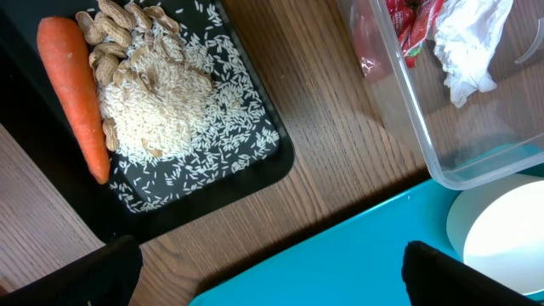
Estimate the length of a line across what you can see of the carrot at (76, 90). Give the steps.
Physical size ≈ 13.3 cm
Opposite edges: (52, 17), (106, 181)
Apparent size = √((106 - 52)² + (181 - 17)²) = 173 px
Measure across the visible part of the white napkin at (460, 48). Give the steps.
Physical size ≈ 4.6 cm
Opposite edges: (436, 44), (492, 55)
Apparent size = √((492 - 436)² + (55 - 44)²) = 57 px
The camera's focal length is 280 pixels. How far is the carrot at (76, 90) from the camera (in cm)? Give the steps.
Depth = focal length · physical size / apparent size = 280 · 13.3 / 173 = 21.5 cm
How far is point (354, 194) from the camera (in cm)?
27.8
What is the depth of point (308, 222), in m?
0.29
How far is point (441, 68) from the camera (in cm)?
23.9
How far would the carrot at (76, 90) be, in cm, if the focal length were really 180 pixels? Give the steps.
Depth = focal length · physical size / apparent size = 180 · 13.3 / 173 = 13.8 cm
